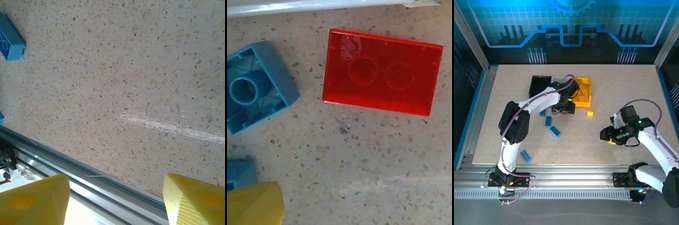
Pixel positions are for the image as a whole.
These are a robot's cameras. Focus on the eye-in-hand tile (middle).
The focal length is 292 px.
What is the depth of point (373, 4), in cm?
11.1
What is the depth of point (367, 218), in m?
0.169
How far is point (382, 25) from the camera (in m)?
0.142
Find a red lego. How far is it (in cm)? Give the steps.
Location: (381, 71)
Edge pixels: (325, 64), (437, 80)
Span in pixels = √((437 - 325)² + (80 - 64)²) = 113 px
Real span ≈ 4.8 cm
Depth = focal length × real span / span in pixels = 292 × 4.8 / 113 = 12.4 cm
